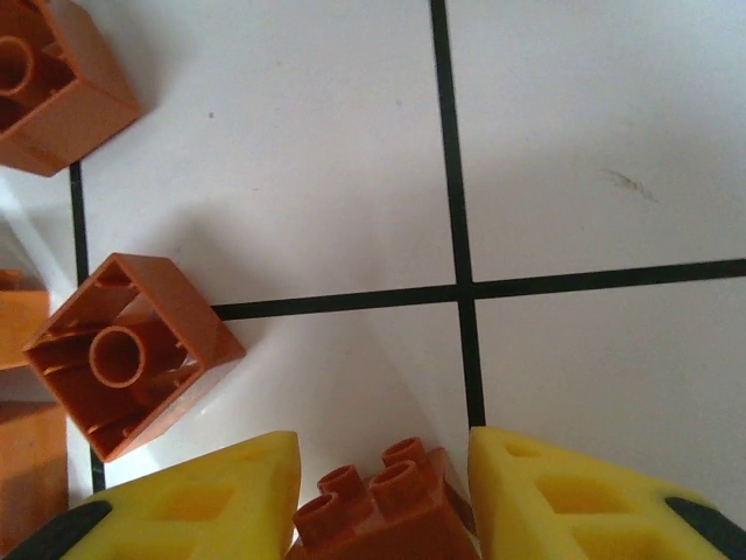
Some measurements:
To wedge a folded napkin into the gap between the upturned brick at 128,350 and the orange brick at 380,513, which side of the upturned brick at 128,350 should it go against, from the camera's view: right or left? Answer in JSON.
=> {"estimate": "right"}
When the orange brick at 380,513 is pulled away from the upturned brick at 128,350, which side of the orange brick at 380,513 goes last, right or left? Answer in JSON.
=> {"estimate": "left"}
